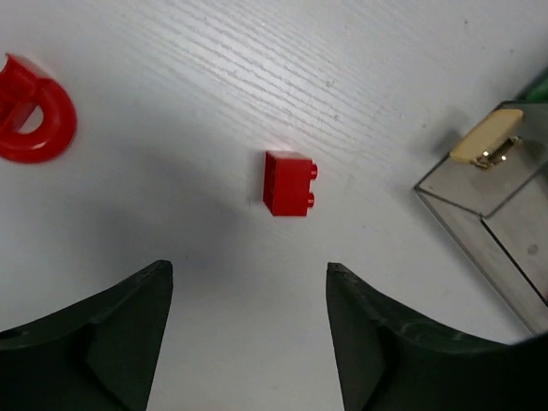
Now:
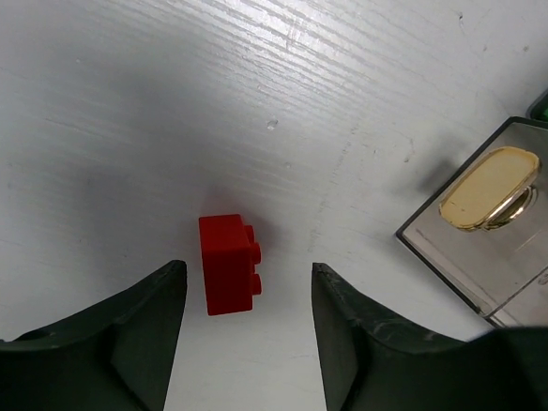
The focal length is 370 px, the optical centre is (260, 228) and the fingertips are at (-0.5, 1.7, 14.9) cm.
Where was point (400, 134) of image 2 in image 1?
[419, 104]
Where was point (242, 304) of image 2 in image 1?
[298, 212]
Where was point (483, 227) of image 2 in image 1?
[482, 161]
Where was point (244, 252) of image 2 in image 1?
[303, 172]
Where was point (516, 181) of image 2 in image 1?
[506, 128]
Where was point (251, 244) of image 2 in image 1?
[310, 165]
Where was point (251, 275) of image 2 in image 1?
[307, 190]
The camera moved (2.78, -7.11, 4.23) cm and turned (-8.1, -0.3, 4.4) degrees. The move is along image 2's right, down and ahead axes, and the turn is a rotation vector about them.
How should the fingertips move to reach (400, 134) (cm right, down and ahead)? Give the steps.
In image 1: (419, 104)
Lens distortion: small
Corrected for the turn = (419, 104) rotated by (8.1, 0.3, -4.4) degrees = (419, 29)
Shift in y = 29 - 134 = -105 px
Pixels from centre = 29 - 228 = -199 px
Depth = (focal length * move down - pixels from centre * move ahead) / shift = (370 * (-7.11) - (-199) * 4.23) / (-105) = (-2630.7 - (-841.77)) / (-105) = -1788.93 / (-105) = 17.0 cm
Right of the camera = (x - centre x) * depth / focal length = (400 - 260) * 17.0 / 370 = 6.4 cm
Down from the camera = (y - centre y) * depth / focal length = (134 - 228) * 17.0 / 370 = -4.3 cm
Offset = (right, down, depth) - fingertips = (6.4, -4.3, 17.0) - (-0.5, 1.7, 14.9) = (6.9, -6.0, 2.1) cm
Would closing now pinch that exact spot? no
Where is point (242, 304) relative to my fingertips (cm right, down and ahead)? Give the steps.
In image 1: (298, 212)
Lens distortion: small
Corrected for the turn = (298, 212) rotated by (8.1, 0.3, -4.4) degrees = (297, 156)
Shift in y = 156 - 304 = -148 px
Pixels from centre = 156 - 228 = -72 px
Depth = (focal length * move down - pixels from centre * move ahead) / shift = (370 * (-7.11) - (-72) * 4.23) / (-148) = (-2630.7 - (-304.56)) / (-148) = -2326.14 / (-148) = 15.7 cm
Right of the camera = (x - centre x) * depth / focal length = (242 - 260) * 15.7 / 370 = -0.8 cm
Down from the camera = (y - centre y) * depth / focal length = (304 - 228) * 15.7 / 370 = 3.2 cm
Offset = (right, down, depth) - fingertips = (-0.8, 3.2, 15.7) - (-0.5, 1.7, 14.9) = (-0.3, 1.5, 0.8) cm
Would closing now pinch that exact spot? maybe
